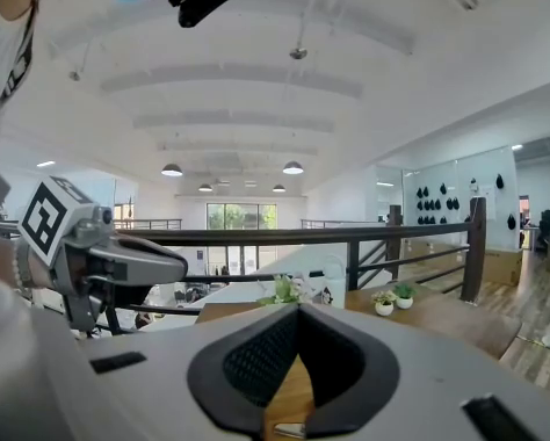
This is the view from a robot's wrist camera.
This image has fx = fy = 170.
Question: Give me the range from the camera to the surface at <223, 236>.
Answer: around 0.82 meters

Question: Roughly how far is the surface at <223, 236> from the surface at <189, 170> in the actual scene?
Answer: around 5.92 meters

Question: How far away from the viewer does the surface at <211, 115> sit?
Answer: around 3.86 meters

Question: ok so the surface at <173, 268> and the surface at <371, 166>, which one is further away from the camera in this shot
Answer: the surface at <371, 166>

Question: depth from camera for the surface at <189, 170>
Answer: around 5.74 meters

